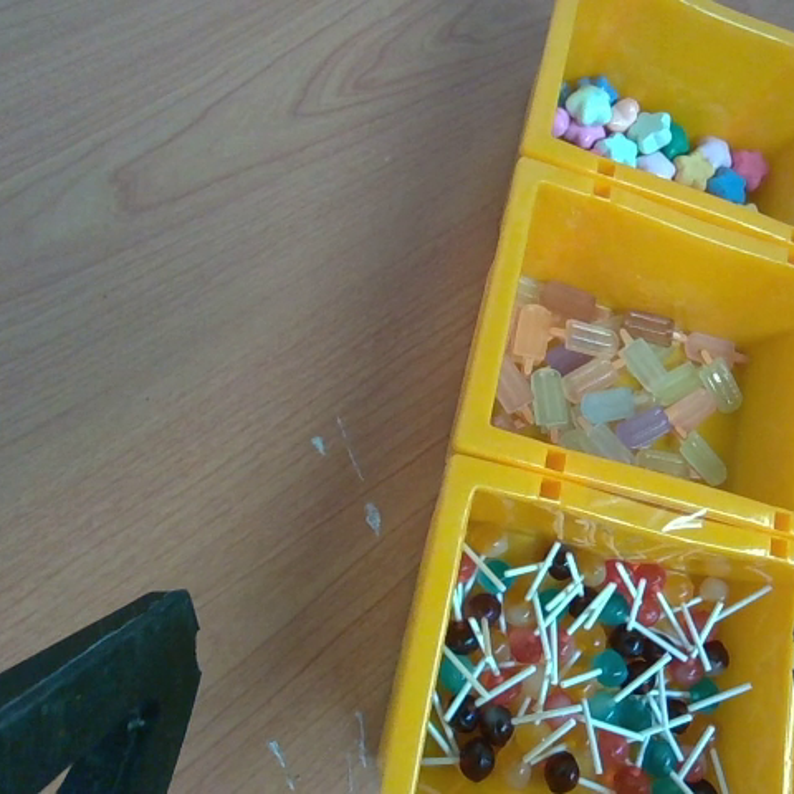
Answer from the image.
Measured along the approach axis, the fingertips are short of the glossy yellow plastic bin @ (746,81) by 11.7 in.
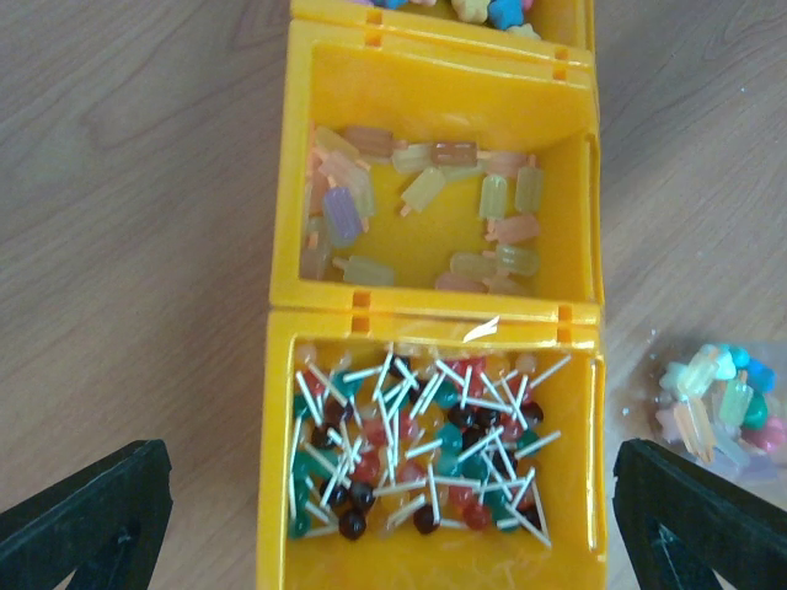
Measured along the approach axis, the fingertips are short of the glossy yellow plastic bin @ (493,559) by 3.2 in.
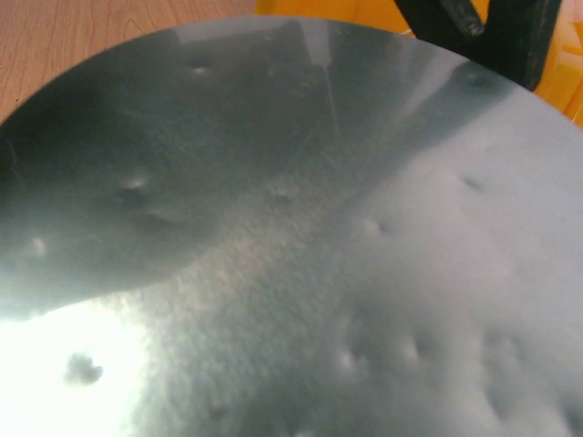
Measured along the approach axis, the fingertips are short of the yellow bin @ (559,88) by 2.3 in.
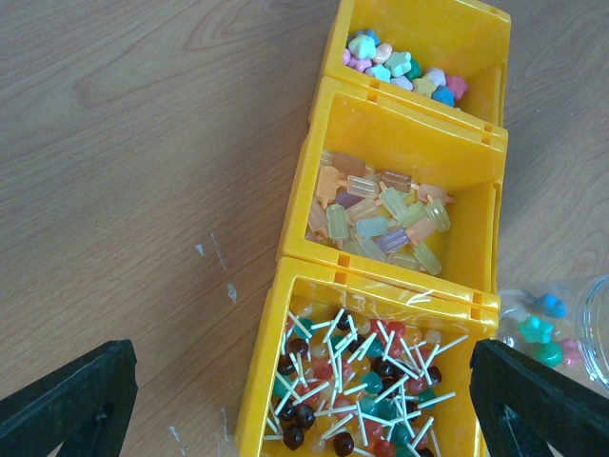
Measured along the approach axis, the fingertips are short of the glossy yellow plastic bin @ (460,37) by 11.4 in.
